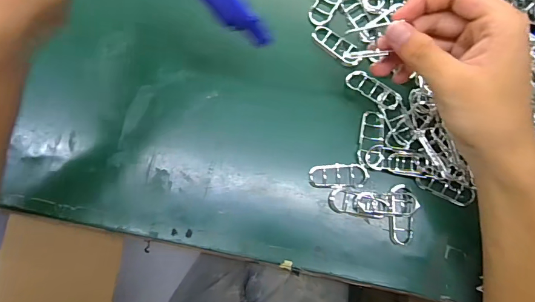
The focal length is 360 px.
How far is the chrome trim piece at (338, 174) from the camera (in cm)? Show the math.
Edges: (308, 176), (369, 175)
True size ≈ 5.5 cm
Size in the image = sqrt((369 - 308)^2 + (176 - 175)^2) = 61 px
Distance = focal length * true size / size in the image = 360 * 5.5 / 61 = 32.5 cm
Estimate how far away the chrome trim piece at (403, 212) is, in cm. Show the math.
Edges: (403, 184), (403, 245)
True size ≈ 5.4 cm
Size in the image = 245 - 184 = 61 px
Distance = focal length * true size / size in the image = 360 * 5.4 / 61 = 31.9 cm
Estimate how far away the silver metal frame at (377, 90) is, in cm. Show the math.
Edges: (350, 72), (402, 105)
True size ≈ 5.7 cm
Size in the image = sqrt((402 - 350)^2 + (105 - 72)^2) = 62 px
Distance = focal length * true size / size in the image = 360 * 5.7 / 62 = 33.1 cm
